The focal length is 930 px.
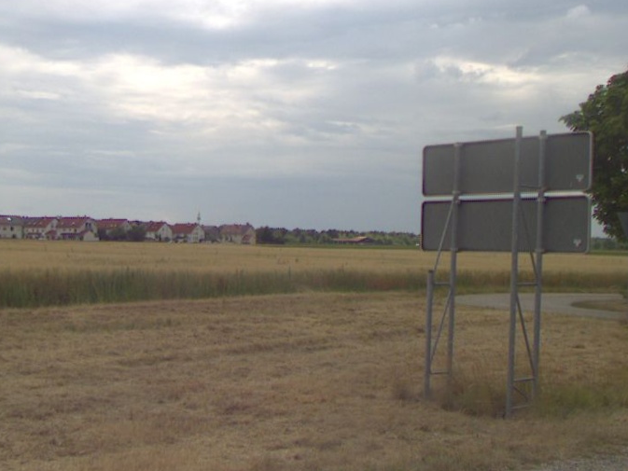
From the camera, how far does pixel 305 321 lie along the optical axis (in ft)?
65.1

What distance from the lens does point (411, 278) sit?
41957 mm

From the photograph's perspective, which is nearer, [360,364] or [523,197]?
[523,197]

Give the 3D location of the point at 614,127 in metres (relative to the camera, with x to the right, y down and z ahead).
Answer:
(9.58, -3.37, 32.33)

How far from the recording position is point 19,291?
2227 cm

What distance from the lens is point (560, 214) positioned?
10485 millimetres

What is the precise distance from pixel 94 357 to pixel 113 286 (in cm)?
1239

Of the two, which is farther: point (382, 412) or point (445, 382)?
point (445, 382)

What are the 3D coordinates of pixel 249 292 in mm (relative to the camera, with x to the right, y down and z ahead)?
(-2041, 1724, 28818)

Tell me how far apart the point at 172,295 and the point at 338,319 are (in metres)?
8.26

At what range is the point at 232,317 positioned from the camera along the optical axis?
1985 cm

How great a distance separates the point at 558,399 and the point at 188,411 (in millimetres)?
3895

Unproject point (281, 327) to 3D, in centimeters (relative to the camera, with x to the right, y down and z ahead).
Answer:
(-66, 172, 1788)

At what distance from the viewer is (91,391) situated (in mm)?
10216

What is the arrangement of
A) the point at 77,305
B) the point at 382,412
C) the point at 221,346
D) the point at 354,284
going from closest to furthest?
the point at 382,412
the point at 221,346
the point at 77,305
the point at 354,284

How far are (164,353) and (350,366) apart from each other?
2.77 m

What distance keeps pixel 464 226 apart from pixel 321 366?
3.20 meters

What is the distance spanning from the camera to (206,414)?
916 centimetres

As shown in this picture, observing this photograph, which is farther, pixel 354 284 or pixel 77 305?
pixel 354 284

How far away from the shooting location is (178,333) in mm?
16178

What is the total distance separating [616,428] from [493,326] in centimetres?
1247

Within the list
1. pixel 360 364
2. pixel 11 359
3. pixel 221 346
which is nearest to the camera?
pixel 11 359

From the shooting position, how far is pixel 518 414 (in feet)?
32.2
